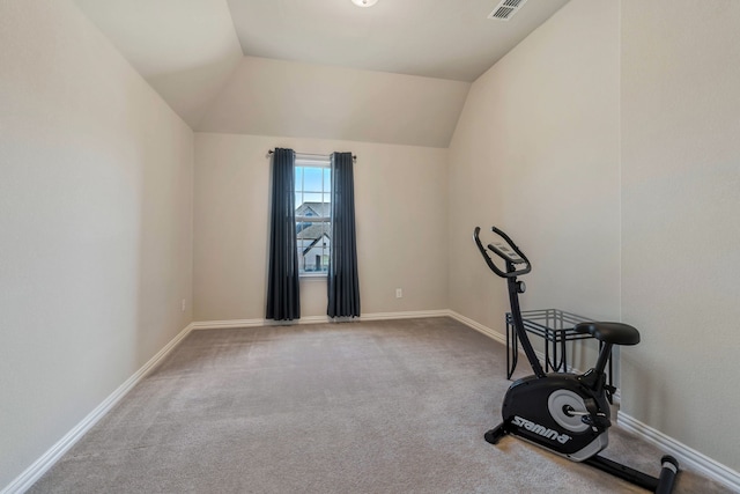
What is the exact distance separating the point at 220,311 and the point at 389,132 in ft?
9.99

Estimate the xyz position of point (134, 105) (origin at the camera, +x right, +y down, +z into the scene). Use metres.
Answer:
(-1.70, -1.02, 2.28)

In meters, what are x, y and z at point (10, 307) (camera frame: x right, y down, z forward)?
(-1.49, 0.25, 1.30)

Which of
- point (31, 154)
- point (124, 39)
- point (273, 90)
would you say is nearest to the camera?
point (31, 154)

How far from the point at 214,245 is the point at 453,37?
130 inches

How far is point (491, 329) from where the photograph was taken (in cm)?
338

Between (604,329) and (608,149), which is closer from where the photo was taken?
(604,329)

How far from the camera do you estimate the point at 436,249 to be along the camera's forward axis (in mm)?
4348

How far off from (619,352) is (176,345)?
12.0 ft

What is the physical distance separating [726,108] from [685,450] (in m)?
1.57

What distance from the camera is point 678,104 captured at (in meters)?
1.52

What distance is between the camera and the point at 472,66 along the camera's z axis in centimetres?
330

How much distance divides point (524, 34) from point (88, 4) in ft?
10.2

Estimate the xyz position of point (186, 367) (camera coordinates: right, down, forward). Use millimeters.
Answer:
(-1521, 998, 2613)

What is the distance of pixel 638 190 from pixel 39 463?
320 centimetres

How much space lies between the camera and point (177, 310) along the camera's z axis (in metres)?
3.25

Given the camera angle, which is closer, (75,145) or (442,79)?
(75,145)

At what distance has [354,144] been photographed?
410cm

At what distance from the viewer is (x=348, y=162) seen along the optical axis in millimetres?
3984

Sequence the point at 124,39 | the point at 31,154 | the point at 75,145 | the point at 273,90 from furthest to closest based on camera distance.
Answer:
the point at 273,90
the point at 124,39
the point at 75,145
the point at 31,154

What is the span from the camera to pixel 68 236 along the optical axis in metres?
1.64

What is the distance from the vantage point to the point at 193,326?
3689 millimetres
